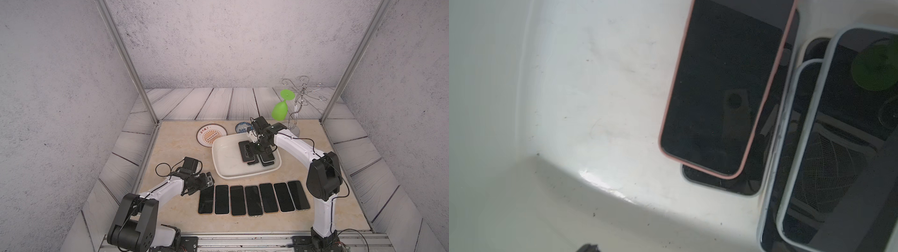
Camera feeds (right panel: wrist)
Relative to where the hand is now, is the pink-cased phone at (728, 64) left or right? Right
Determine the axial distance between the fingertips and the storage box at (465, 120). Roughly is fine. 8 centimeters
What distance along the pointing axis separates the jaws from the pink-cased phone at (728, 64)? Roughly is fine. 9 centimeters
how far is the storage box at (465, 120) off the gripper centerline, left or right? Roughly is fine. 17 centimeters left
